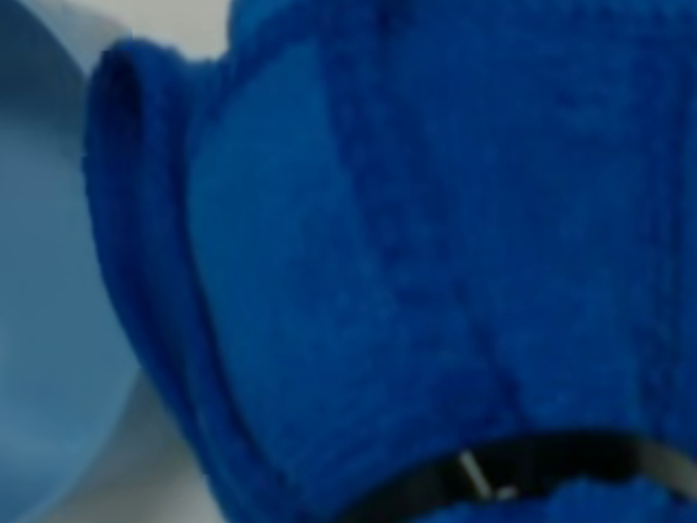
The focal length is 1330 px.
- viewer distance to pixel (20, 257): 28.7 cm
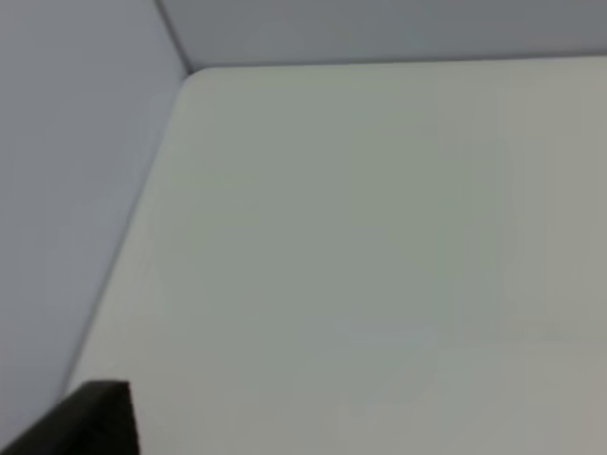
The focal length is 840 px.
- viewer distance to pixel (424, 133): 69.2 cm
